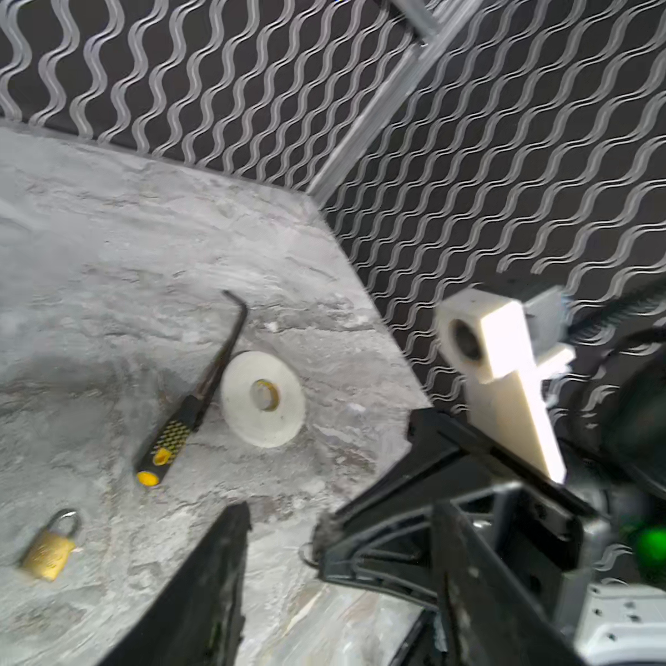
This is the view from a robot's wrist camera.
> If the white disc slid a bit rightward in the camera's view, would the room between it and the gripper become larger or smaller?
smaller
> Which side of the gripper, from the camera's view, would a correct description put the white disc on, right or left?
left
